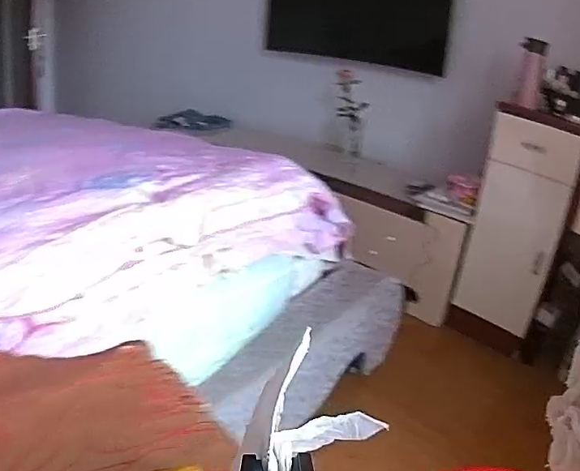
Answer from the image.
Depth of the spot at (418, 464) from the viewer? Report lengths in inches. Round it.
42 in.
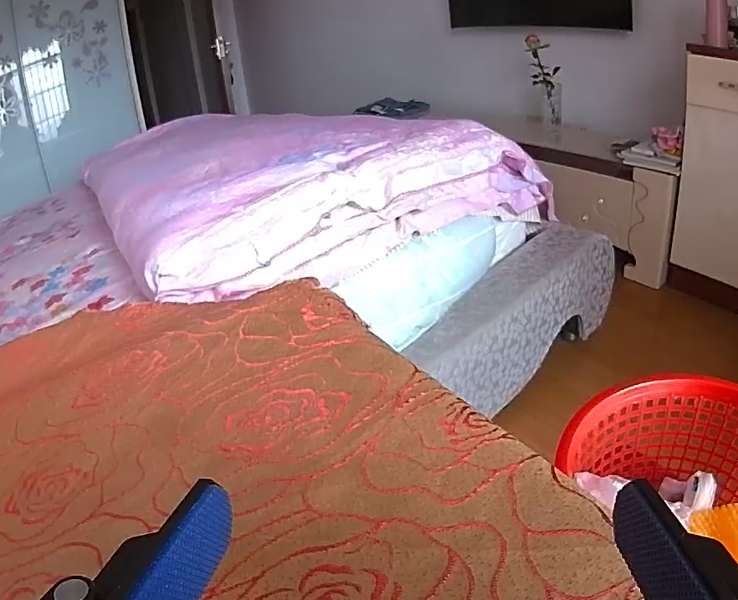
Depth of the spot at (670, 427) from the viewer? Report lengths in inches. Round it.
14 in.
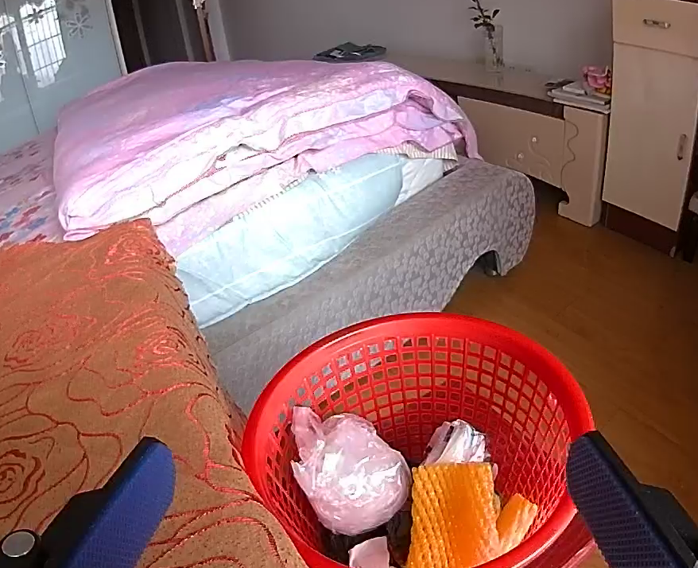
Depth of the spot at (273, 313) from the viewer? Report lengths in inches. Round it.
35 in.
